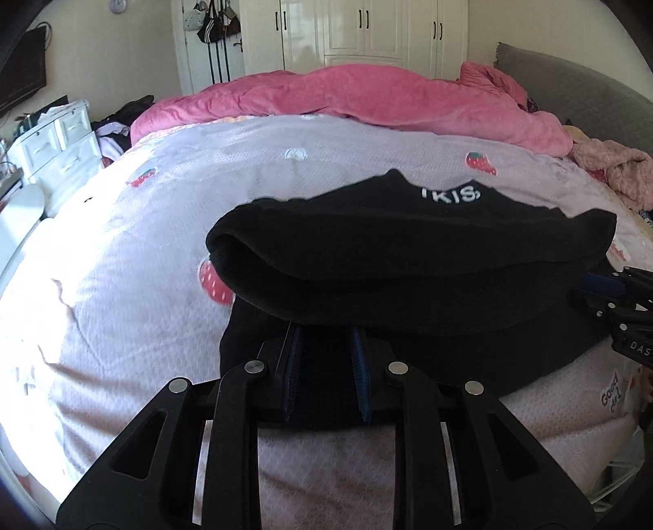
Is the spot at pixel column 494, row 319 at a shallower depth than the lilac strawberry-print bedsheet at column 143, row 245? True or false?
true
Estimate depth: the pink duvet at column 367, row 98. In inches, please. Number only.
18.5
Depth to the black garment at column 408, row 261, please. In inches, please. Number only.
4.9
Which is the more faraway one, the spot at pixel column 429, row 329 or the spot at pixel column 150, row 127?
spot at pixel column 150, row 127
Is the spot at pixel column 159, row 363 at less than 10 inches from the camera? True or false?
true
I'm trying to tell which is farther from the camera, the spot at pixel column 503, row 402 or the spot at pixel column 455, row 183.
spot at pixel column 455, row 183
